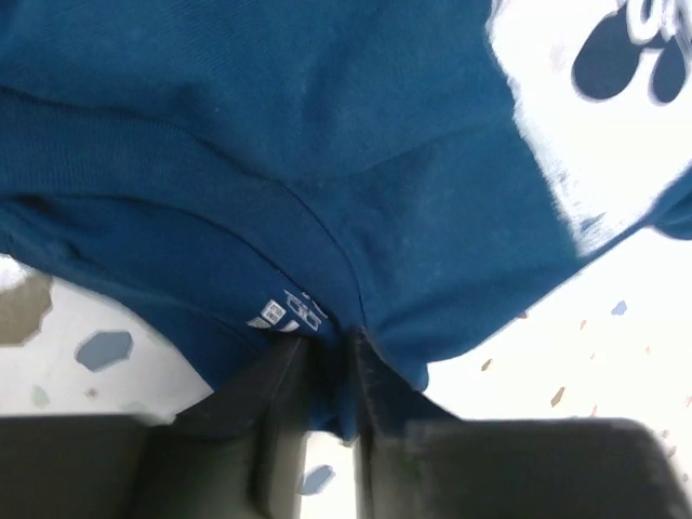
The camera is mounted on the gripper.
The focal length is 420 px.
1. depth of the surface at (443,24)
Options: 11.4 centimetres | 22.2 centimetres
11.4 centimetres
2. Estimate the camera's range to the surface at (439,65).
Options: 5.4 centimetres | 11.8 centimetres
11.8 centimetres
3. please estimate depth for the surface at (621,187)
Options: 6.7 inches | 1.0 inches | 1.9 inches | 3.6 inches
6.7 inches
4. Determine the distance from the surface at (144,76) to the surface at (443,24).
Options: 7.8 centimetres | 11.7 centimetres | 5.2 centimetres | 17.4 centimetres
7.8 centimetres
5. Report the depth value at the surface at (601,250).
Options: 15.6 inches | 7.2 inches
7.2 inches
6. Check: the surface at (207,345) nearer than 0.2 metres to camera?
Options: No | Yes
Yes
